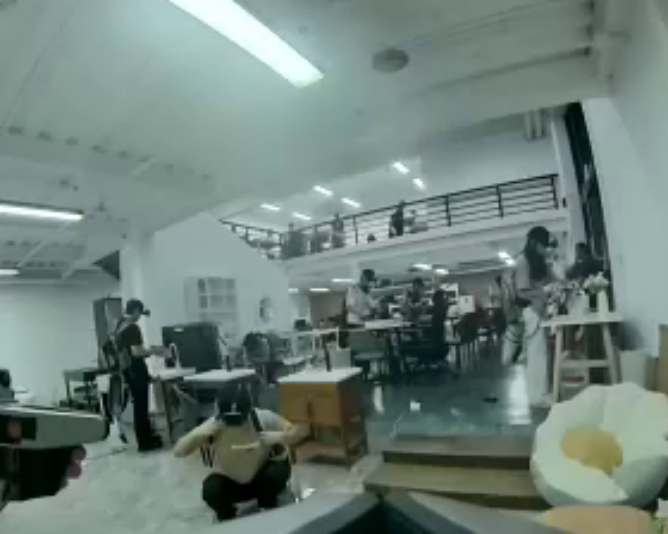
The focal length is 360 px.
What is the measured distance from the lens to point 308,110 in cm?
286.8

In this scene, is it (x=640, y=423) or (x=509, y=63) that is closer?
(x=640, y=423)

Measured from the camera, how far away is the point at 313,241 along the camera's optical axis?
216.97 inches

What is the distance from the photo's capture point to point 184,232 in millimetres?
5289

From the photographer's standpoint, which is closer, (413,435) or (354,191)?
(413,435)

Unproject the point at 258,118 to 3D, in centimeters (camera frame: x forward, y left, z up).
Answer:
(290.3, 61.6, 120.1)

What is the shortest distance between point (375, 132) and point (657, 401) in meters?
2.815

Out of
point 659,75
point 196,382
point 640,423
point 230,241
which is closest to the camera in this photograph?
point 659,75

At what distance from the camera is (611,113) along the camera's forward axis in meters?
2.212

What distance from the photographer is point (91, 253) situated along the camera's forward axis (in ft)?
17.482

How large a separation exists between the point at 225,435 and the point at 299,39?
2.412m

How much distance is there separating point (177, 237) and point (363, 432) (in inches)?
152.67

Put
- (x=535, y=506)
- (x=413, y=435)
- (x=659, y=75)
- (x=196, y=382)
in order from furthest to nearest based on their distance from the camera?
(x=196, y=382) → (x=413, y=435) → (x=535, y=506) → (x=659, y=75)

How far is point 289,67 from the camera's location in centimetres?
187.8

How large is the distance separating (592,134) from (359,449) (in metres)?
3.758

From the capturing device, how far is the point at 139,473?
2943 millimetres

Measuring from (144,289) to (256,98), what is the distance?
321.9 centimetres

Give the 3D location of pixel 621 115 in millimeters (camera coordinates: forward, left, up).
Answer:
(1987, -1910, 1124)

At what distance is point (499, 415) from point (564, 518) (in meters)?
1.903

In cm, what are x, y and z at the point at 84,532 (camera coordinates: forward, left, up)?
(190.1, 180.7, -173.2)

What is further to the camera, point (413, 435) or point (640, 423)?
point (413, 435)

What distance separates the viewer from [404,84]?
2569 millimetres

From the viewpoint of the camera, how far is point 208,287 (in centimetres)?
507.9
